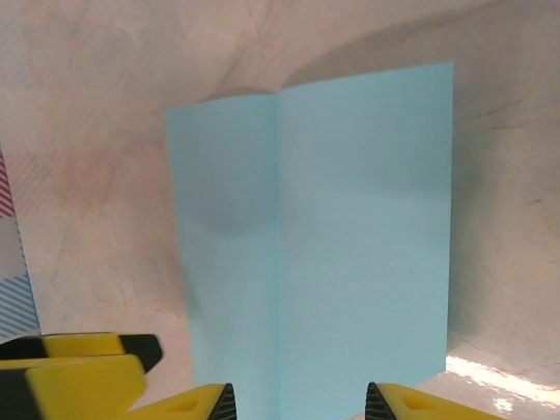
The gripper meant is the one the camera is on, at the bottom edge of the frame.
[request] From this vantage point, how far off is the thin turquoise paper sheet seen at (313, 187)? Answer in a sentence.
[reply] The thin turquoise paper sheet lies at roughly 0.180 meters from the camera.
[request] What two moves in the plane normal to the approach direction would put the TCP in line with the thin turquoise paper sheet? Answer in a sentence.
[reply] The planar move that aligns the end effector with the thin turquoise paper sheet is 0.007 meters to the right and 0.018 meters up.
